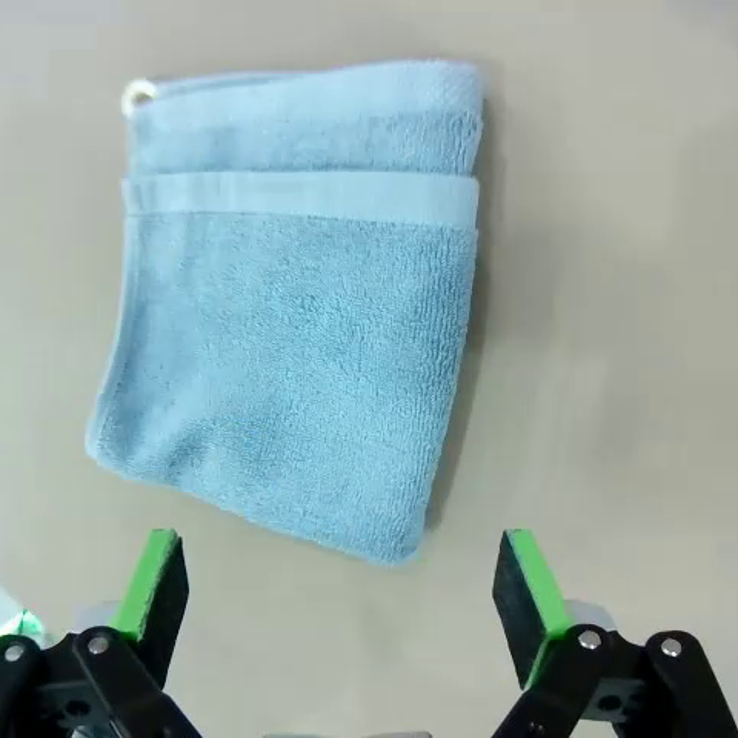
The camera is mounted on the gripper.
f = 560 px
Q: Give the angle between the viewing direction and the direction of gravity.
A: about 24°
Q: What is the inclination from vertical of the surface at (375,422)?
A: about 83°
